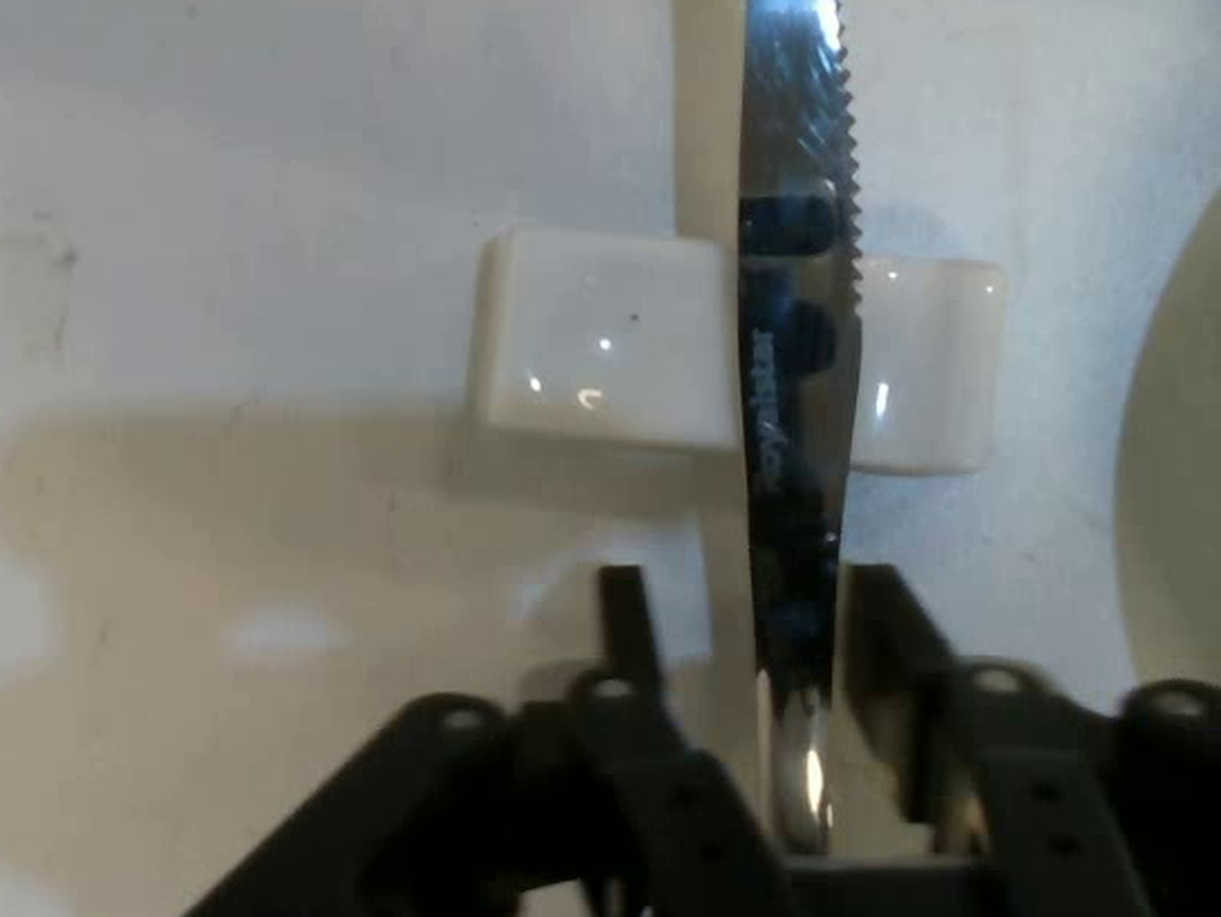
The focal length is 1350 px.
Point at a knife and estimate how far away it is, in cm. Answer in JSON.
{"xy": [801, 338], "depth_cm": 19.4}
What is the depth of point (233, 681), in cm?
21.9
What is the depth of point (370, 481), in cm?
21.7
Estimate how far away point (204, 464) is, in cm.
21.8
